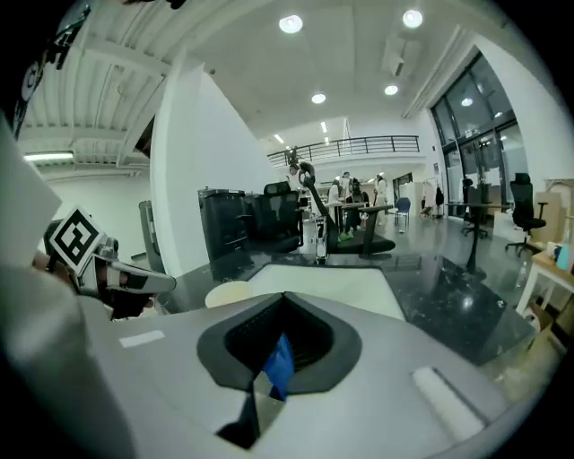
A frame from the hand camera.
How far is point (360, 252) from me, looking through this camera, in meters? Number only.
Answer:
0.905
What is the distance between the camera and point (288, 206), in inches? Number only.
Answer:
62.3
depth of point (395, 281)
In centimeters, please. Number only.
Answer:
31.4
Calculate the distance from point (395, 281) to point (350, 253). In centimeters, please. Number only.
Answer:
63.0
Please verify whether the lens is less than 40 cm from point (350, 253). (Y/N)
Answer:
N
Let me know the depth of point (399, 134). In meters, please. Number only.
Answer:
4.063
